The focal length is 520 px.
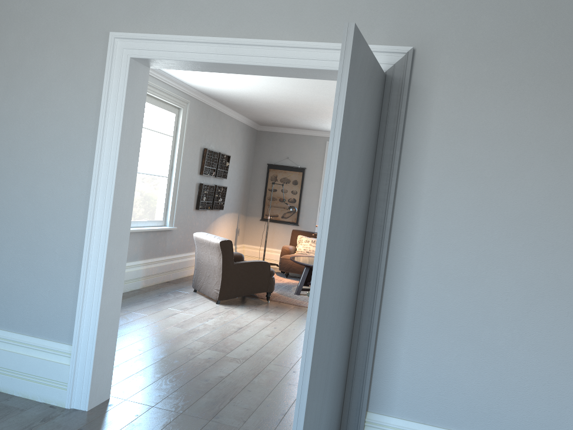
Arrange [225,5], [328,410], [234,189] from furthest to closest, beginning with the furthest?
[234,189] → [225,5] → [328,410]

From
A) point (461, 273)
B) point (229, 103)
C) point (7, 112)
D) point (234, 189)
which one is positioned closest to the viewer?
point (461, 273)

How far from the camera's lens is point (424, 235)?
259 centimetres

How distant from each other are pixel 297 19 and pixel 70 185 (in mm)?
1637

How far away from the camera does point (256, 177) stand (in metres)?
10.4

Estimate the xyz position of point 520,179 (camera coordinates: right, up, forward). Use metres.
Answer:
(1.12, 0.17, 2.48)

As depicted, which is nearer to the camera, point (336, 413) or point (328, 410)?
point (328, 410)

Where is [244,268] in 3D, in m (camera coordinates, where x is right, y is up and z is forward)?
(-0.52, -0.66, 6.44)

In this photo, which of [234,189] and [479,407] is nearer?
[479,407]

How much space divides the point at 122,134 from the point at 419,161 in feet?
5.54

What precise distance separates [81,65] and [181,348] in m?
2.46

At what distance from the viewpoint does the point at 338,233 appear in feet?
7.01

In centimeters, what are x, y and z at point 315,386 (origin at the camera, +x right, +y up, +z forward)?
(12, -69, 211)

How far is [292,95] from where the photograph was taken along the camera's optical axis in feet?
22.5

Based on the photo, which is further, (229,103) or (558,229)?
(229,103)

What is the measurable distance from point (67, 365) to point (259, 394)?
129 cm

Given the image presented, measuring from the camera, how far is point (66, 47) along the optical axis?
123 inches

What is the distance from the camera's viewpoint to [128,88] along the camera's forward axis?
3.03 metres

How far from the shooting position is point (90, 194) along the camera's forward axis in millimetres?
3027

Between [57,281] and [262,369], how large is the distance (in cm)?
178

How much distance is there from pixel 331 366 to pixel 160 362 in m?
2.13

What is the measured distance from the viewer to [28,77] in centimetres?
319

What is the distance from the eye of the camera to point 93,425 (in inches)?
114
